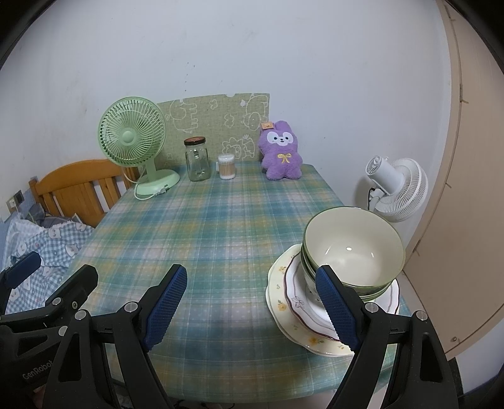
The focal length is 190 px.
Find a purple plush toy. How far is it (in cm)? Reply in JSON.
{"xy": [282, 161], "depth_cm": 59.1}
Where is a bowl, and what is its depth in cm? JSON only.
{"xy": [363, 249], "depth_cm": 22.2}
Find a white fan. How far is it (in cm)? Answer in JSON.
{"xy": [399, 195], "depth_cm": 57.8}
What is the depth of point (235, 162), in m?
0.725
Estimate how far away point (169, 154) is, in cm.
69.8
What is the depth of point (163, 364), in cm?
18.3
